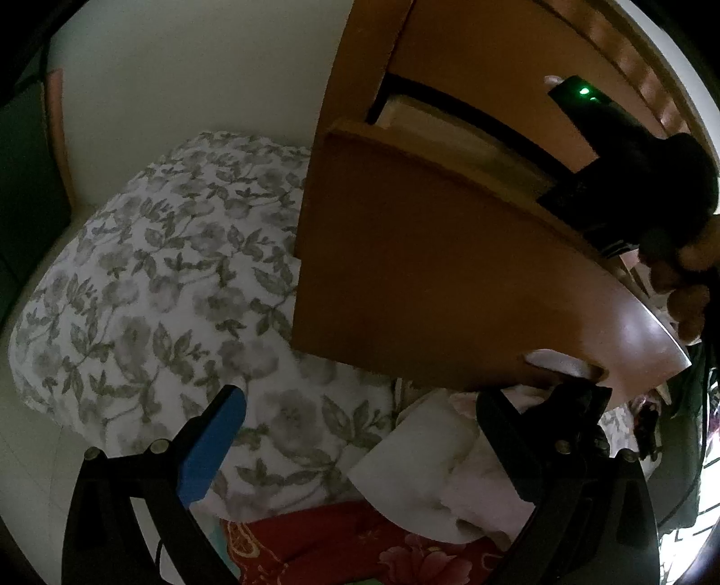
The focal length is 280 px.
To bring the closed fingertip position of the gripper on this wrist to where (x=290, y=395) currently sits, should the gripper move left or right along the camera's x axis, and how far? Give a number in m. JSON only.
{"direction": "left", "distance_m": 0.074}

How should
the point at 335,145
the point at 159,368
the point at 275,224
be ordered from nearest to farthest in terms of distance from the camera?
1. the point at 335,145
2. the point at 159,368
3. the point at 275,224

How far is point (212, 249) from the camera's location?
0.353 metres

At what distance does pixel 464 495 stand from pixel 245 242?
1.320ft

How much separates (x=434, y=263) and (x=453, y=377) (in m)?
0.105

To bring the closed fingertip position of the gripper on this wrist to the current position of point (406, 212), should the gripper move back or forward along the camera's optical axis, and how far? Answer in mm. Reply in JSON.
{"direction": "back", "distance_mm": 42}

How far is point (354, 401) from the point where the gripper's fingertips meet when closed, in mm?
181

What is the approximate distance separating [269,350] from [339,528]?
0.675 ft

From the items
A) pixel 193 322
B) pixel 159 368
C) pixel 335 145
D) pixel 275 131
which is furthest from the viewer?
pixel 275 131

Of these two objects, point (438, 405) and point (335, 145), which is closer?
point (335, 145)

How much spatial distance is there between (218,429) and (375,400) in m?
0.239

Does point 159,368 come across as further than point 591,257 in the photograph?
Yes

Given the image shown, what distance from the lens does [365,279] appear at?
11.8cm

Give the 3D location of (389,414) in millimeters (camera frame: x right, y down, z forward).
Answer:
(35, 121, 299)

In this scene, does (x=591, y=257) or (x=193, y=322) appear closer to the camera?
(x=591, y=257)

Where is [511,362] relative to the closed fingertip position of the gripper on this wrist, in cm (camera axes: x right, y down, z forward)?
(9.8, 0.0, 2.5)

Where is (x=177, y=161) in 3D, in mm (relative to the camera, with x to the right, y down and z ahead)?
(-402, -326, 447)

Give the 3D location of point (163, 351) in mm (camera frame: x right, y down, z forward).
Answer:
(-227, 49, 260)

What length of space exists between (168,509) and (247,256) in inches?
14.21

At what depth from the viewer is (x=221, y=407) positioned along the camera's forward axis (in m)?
0.089

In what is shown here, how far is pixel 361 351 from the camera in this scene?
0.556 ft

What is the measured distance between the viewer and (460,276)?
0.107 meters

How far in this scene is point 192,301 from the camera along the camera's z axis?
0.304 metres

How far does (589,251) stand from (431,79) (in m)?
0.211

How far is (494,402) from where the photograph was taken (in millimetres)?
93

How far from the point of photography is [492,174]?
0.333m

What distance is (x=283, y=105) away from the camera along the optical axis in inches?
19.98
